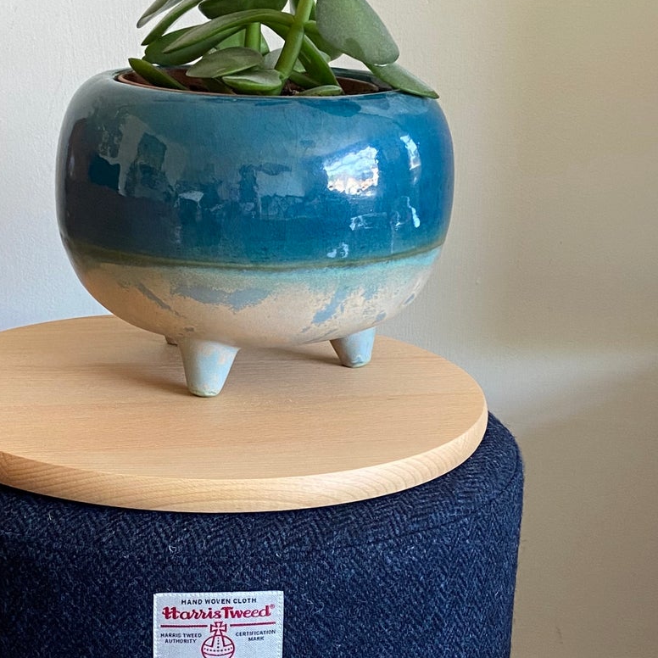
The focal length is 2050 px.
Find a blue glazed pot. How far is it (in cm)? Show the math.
Pixel: (253, 215)
Edges: (59, 209), (445, 221)
Size in the image = sqrt((445 - 59)^2 + (221 - 209)^2) = 386 px
True size: about 19.9 cm
Distance from the camera = focal length * true size / size in the image = 2050 * 19.9 / 386 = 105.7 cm
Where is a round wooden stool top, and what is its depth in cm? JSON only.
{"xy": [186, 442], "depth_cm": 105.6}
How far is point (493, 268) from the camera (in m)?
1.432
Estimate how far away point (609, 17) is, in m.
1.353
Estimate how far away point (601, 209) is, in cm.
140.0
